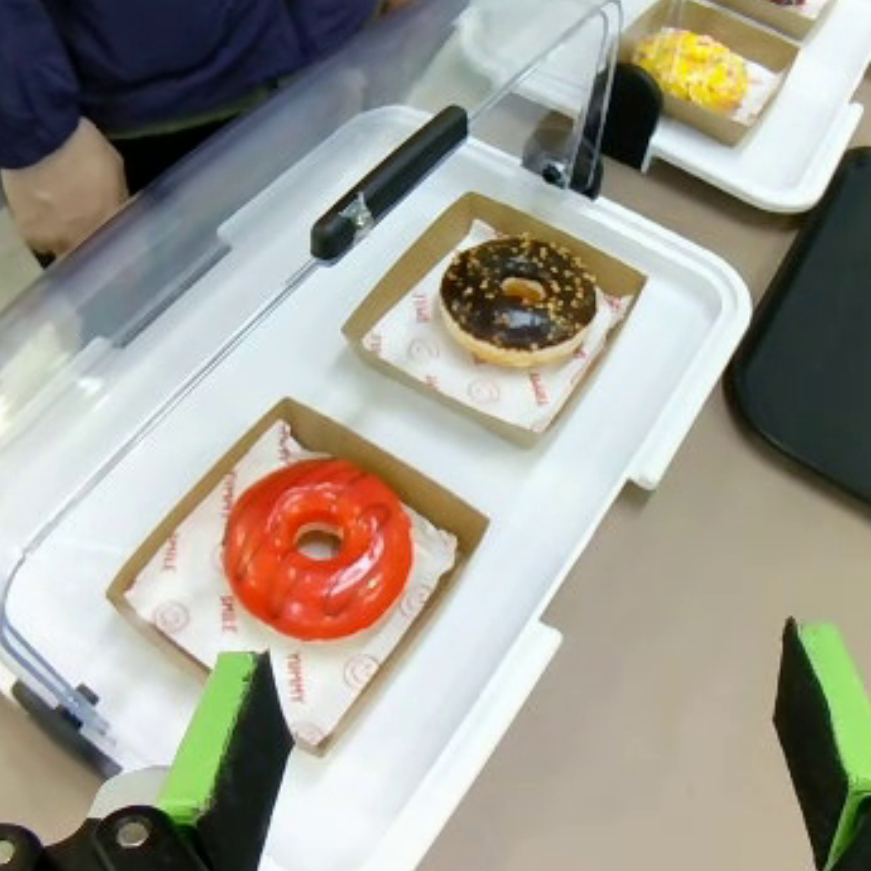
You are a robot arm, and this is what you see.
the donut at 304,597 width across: 89 millimetres
